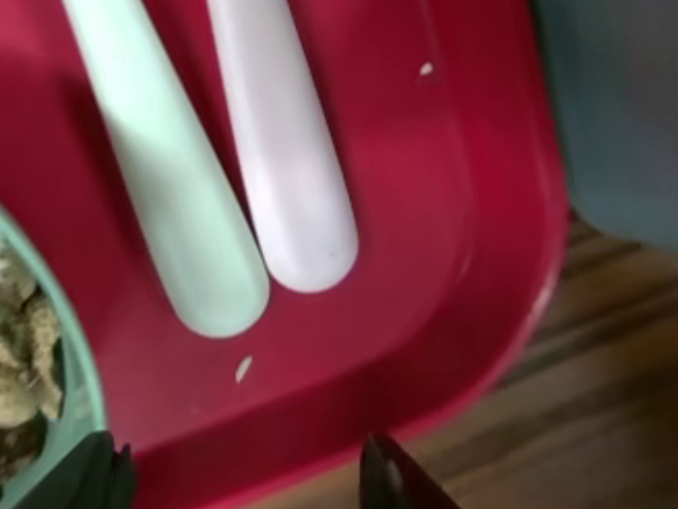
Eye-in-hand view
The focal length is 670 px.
distance from camera to the surface at (267, 212)?
approximately 0.143 metres

Need depth of the surface at (356, 90) from the camera.
approximately 0.149 metres

How much depth separates the surface at (228, 207) from the surface at (435, 445)?
approximately 0.046 metres

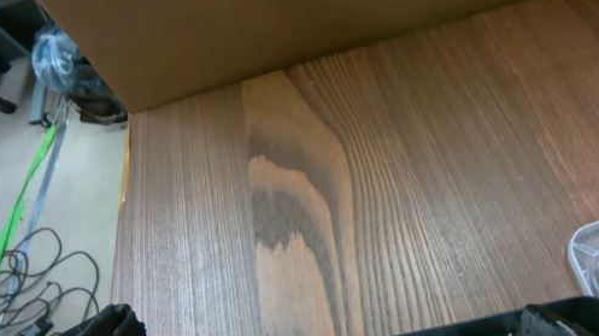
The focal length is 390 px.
distance from camera to the surface at (470, 123)?
approximately 0.362 metres

Need depth of the surface at (3, 273) from the camera.
approximately 1.432 metres

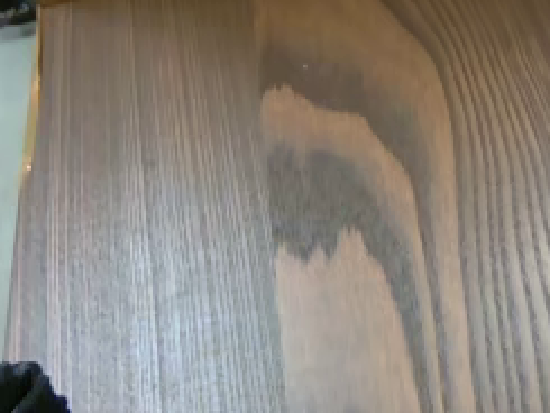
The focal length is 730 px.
distance from camera to the surface at (452, 196)?
approximately 0.342 metres

Need depth of the surface at (230, 48) from the camera.
approximately 0.431 metres

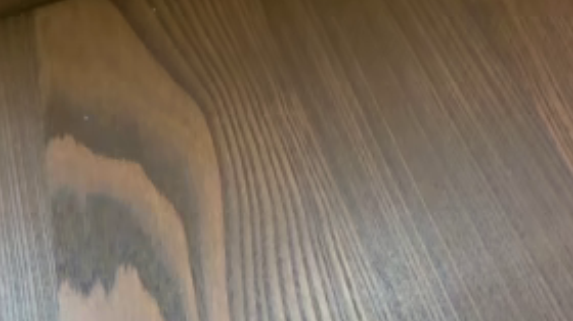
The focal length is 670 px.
distance from camera to the surface at (228, 107)?
approximately 0.390 metres

Need depth of the surface at (152, 138) from the camera.
approximately 0.383 metres

